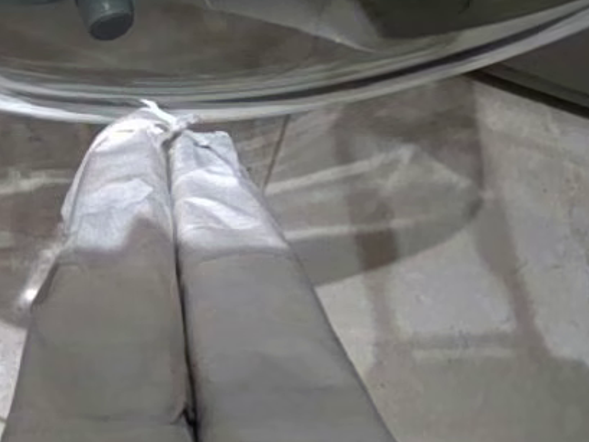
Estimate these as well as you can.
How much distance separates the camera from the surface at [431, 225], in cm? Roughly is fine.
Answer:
76 cm
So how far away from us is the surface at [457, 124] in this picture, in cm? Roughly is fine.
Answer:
79 cm
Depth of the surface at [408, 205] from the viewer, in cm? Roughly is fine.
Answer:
76 cm
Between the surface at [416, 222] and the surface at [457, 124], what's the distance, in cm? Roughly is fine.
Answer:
9 cm
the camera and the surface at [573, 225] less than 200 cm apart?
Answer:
yes
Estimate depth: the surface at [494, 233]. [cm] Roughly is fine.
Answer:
76 cm
